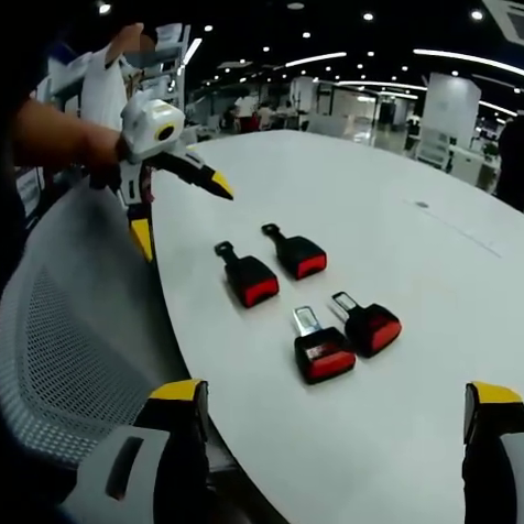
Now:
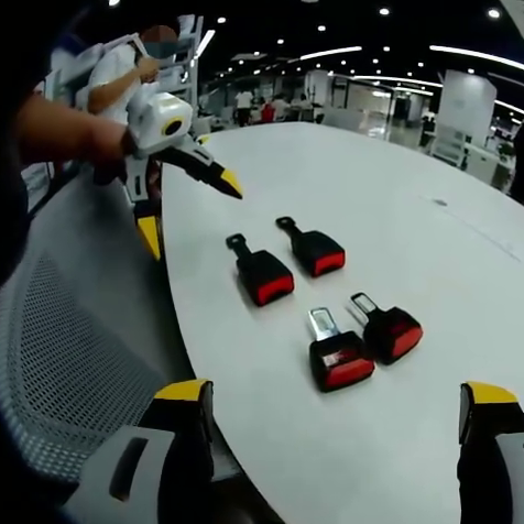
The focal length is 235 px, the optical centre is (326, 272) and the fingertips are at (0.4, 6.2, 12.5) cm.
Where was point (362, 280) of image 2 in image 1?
[343, 280]
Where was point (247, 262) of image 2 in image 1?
[234, 267]
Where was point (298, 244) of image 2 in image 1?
[283, 249]
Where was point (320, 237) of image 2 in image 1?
[303, 241]
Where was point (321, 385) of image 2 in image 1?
[307, 378]
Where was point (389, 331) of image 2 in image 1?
[368, 326]
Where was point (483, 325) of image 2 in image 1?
[465, 320]
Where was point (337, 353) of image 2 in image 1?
[320, 346]
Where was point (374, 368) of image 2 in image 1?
[355, 360]
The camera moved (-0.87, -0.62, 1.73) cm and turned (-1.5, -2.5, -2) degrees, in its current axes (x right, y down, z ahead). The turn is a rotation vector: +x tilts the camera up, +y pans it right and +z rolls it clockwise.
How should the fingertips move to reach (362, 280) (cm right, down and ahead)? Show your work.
Same point in image 1: (343, 280)
Lens distortion: small
Without the rotation = (343, 280) rotated by (1.5, 2.5, 2) degrees = (353, 275)
Parallax in x = 353 − 362 = -9 px, too small to triangulate
Estimated depth ≈ 31.2 cm
Right of the camera = (x − centre x) × depth / focal length = (362 − 326) × 31.2 / 235 = 4.8 cm
Down from the camera = (y − centre y) × depth / focal length = (280 − 272) × 31.2 / 235 = 1.1 cm
Offset = (right, down, depth) − fingertips = (4.8, 1.1, 31.2) − (0.4, 6.2, 12.5) = (4.4, -5.1, 18.7) cm
Between the fingers? no
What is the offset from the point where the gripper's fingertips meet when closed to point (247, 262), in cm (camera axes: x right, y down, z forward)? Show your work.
Same point in image 1: (234, 267)
Lens distortion: small
Without the rotation = (234, 267) rotated by (1.5, 2.5, 2) degrees = (246, 258)
Parallax in y = 258 − 262 = -4 px, too small to triangulate
Estimated depth ≈ 27.5 cm
Right of the camera ≈ -9.7 cm
Down from the camera ≈ -1.2 cm
Offset = (right, down, depth) − fingertips = (-9.7, -1.2, 27.5) − (0.4, 6.2, 12.5) = (-10.1, -7.4, 15.0) cm
Between the fingers? no
